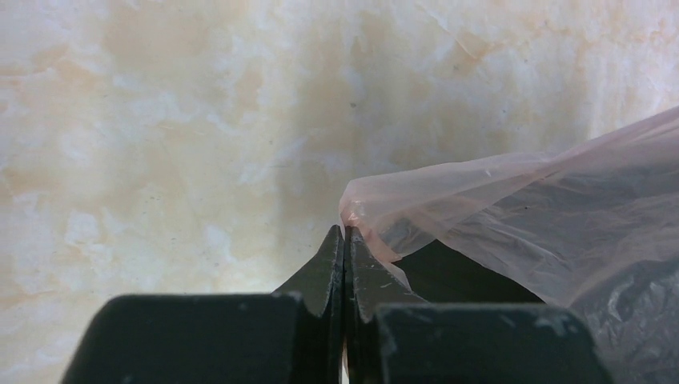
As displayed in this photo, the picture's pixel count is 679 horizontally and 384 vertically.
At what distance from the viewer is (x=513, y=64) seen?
0.308m

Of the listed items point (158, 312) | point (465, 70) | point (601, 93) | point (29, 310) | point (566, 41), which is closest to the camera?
point (158, 312)

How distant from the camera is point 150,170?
18.6cm

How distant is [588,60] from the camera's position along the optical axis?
36.0 cm

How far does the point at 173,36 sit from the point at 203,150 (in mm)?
63

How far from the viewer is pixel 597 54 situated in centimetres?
36.6

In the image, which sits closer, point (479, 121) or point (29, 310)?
point (29, 310)

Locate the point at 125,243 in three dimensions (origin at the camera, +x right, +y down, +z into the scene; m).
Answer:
(-0.117, 0.028, 0.183)

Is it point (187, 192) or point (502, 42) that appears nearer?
point (187, 192)

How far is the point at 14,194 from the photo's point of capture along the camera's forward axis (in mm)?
161

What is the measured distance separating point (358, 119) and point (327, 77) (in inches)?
1.40

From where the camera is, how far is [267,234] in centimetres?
21.8

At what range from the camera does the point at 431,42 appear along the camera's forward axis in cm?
26.5

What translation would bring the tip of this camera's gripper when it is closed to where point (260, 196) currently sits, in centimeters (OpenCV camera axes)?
(-5.2, -1.7, 6.5)

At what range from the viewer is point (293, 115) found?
0.220m

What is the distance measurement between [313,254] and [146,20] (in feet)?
0.541

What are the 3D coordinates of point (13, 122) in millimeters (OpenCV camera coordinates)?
(-155, -32, 159)

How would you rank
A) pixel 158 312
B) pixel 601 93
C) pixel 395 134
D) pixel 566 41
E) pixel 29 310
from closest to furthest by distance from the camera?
pixel 158 312, pixel 29 310, pixel 395 134, pixel 566 41, pixel 601 93

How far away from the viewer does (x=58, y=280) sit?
0.562ft

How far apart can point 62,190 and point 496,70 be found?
319 mm

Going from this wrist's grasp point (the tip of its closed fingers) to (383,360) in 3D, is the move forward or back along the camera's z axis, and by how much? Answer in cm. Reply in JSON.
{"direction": "back", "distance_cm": 11.8}

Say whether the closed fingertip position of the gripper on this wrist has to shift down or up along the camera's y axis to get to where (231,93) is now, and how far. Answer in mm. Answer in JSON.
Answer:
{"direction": "up", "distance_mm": 77}

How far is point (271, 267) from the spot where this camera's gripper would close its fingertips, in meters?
0.091

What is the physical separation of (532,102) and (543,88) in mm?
21

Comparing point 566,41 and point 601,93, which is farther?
point 601,93

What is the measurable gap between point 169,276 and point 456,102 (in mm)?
241

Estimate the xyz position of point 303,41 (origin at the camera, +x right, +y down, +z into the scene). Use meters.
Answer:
(-0.027, -0.096, 0.219)
